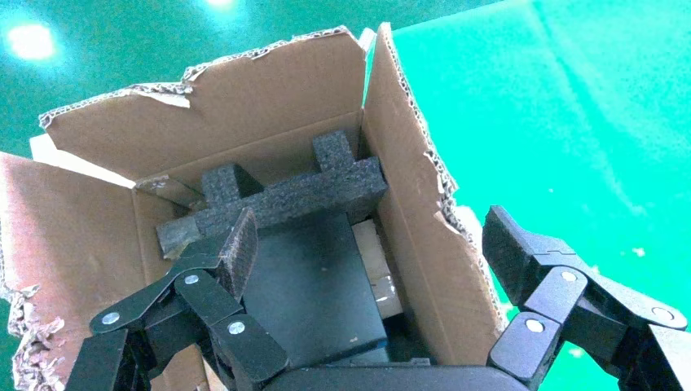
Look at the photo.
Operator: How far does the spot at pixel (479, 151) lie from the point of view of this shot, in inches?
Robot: Around 18.2 inches.
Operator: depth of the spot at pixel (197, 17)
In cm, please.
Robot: Somewhere near 52.4 centimetres.
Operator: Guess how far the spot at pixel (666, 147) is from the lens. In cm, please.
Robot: Around 46.7 centimetres.
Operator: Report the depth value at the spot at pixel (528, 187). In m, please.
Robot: The depth is 0.460 metres.
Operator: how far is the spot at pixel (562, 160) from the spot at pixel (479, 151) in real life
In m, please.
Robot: About 0.112 metres apart.
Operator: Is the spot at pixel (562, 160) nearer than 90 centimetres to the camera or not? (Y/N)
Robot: Y
